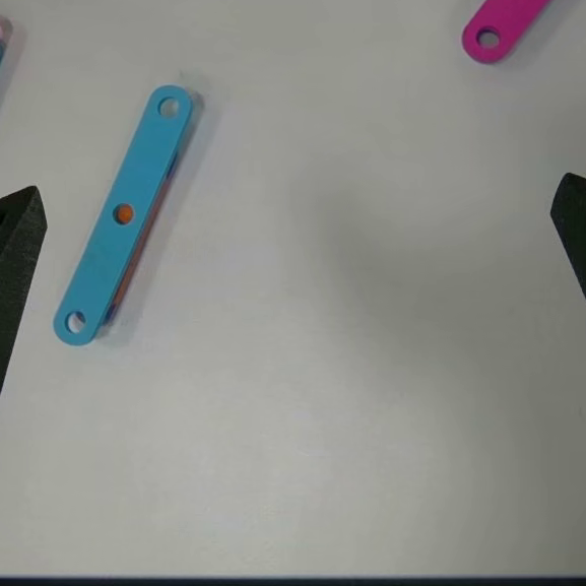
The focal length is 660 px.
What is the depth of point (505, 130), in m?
0.27
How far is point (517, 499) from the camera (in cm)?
24.3
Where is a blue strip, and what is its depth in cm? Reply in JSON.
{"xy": [159, 132], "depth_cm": 28.5}
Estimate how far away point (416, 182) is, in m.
0.27
